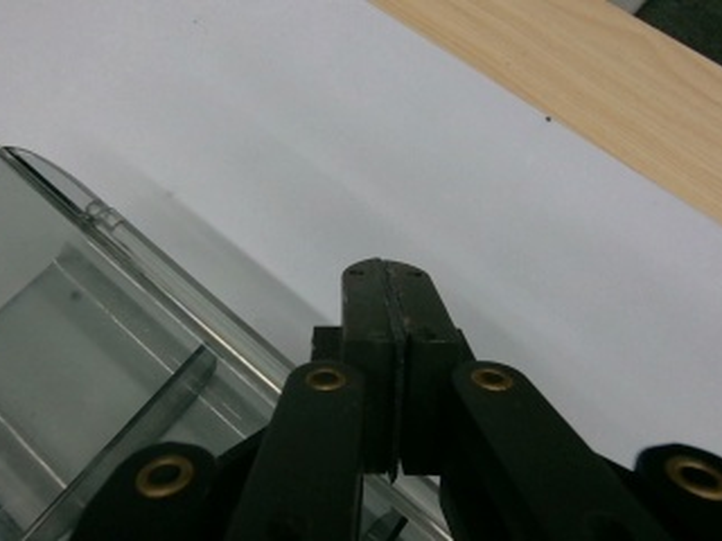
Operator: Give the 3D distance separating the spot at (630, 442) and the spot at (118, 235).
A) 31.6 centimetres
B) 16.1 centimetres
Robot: B)
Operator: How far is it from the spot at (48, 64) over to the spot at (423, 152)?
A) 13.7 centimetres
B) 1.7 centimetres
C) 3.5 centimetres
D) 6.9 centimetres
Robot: A)
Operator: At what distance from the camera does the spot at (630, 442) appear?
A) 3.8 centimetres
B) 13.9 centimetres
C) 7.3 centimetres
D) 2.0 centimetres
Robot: B)
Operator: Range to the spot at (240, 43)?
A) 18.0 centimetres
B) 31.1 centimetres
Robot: A)
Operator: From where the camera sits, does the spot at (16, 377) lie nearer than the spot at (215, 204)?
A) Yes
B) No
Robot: A)
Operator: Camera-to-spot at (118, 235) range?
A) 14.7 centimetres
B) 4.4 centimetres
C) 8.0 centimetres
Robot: A)
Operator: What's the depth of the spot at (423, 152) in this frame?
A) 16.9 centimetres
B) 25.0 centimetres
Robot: A)
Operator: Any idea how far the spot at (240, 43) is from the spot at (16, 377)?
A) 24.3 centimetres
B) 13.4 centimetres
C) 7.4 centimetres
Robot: B)
